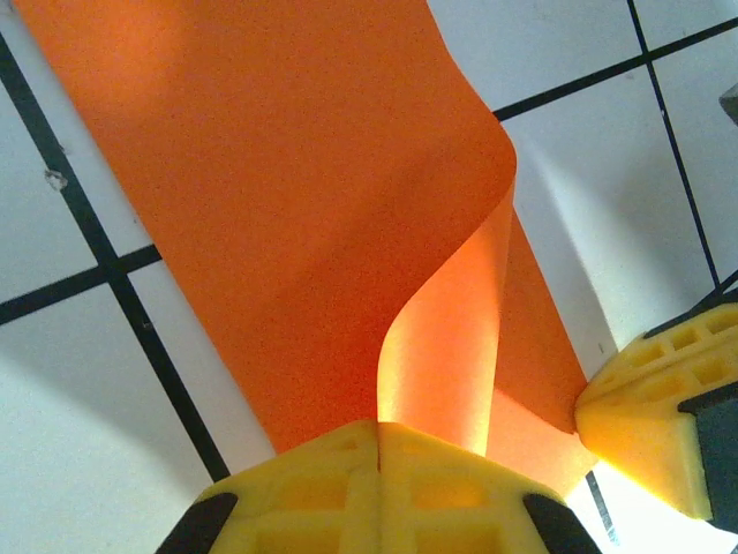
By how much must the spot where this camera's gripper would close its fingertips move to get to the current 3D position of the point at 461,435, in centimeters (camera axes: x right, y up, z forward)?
(2.4, -0.8, 3.0)

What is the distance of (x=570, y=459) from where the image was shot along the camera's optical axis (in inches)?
5.93

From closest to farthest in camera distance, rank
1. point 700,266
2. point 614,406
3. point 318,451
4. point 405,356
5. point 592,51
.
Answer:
point 318,451 < point 405,356 < point 614,406 < point 592,51 < point 700,266

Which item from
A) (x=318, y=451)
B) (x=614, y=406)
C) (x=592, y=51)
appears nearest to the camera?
(x=318, y=451)

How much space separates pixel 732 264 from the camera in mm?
196

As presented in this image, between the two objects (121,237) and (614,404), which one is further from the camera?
(614,404)

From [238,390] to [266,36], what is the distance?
0.283 ft

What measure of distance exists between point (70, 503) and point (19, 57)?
0.090 m

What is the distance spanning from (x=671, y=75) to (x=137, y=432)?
224mm

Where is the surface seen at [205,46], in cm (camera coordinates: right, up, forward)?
(-3.8, 5.4, 10.5)

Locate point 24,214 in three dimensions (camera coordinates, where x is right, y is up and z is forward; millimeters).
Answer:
(-68, 13, 90)

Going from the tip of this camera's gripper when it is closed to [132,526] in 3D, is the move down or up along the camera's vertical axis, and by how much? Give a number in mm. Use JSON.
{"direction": "down", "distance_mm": 18}

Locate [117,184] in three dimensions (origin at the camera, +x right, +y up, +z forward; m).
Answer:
(-0.054, 0.020, 0.097)

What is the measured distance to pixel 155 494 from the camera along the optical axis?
0.098 meters

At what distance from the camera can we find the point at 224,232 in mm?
106

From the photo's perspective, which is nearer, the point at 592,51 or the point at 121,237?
the point at 121,237

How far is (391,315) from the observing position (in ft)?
0.404

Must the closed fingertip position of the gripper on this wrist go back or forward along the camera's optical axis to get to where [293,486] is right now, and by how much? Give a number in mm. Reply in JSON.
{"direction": "back", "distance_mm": 22}

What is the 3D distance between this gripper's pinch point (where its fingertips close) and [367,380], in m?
0.027

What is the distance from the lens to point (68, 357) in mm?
92

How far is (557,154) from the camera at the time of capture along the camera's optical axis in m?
0.153

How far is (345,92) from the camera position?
12.0cm

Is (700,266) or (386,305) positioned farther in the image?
(700,266)

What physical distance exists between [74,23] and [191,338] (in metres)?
0.071

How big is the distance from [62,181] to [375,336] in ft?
0.259

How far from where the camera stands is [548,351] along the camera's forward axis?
5.83 inches

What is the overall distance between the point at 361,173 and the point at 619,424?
0.343 ft
